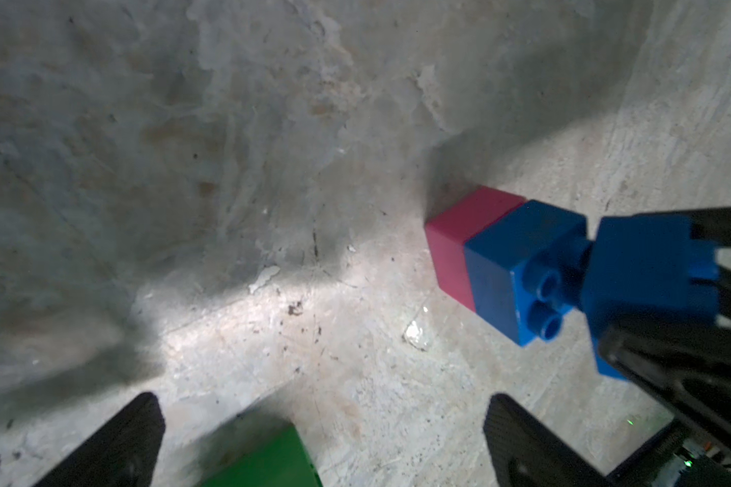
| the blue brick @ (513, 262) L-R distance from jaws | 5.9 centimetres right. |
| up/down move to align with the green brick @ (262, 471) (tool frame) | 4.5 centimetres down. |
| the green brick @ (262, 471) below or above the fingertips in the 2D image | Below. |
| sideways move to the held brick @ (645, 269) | 9.2 centimetres right. |
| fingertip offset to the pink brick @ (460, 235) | 4.9 centimetres right, 2.5 centimetres up, 4.3 centimetres forward. |
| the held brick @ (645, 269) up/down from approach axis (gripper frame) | 3.0 centimetres up. |
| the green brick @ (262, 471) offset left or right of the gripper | 2.2 centimetres left. |
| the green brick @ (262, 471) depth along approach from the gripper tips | 0.7 centimetres. |
